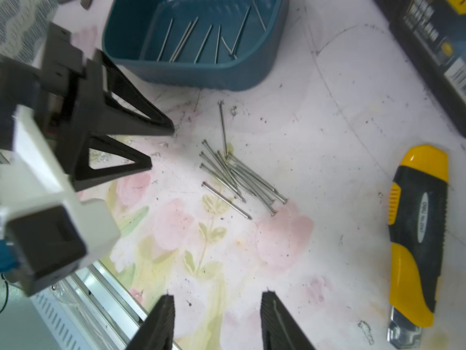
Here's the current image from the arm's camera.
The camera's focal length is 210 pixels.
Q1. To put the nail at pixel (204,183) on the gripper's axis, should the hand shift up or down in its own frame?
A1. down

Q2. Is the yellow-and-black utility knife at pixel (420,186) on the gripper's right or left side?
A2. right

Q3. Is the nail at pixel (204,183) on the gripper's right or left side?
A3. left

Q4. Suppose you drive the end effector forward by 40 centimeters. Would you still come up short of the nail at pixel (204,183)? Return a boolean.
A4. false

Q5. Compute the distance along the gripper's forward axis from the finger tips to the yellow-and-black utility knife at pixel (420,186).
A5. 92 millimeters

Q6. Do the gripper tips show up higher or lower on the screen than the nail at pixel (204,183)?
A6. lower

